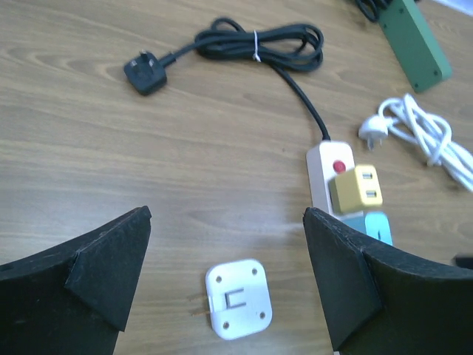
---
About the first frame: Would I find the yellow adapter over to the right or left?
Right
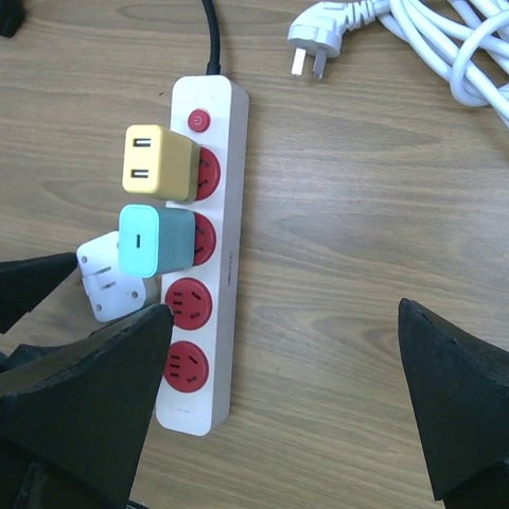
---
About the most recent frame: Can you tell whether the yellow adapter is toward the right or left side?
Left
